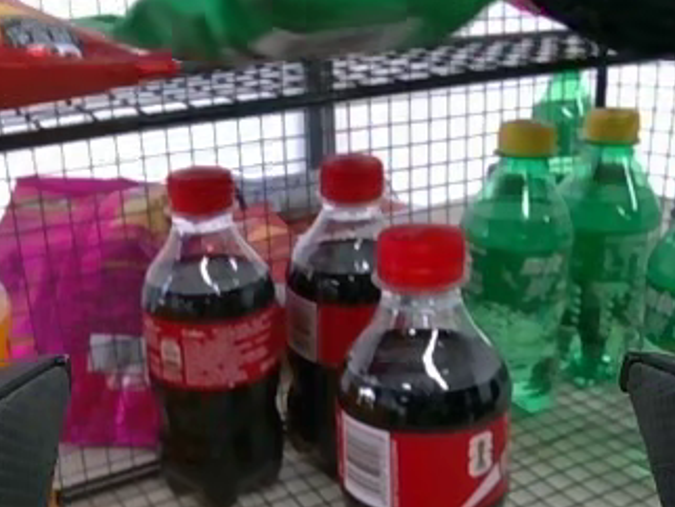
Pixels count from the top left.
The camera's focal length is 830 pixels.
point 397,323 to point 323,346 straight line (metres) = 0.10
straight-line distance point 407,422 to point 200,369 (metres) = 0.12
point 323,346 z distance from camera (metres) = 0.39
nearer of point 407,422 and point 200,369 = point 407,422
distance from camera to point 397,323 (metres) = 0.29
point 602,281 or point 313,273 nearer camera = point 313,273
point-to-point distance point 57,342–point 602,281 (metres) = 0.31
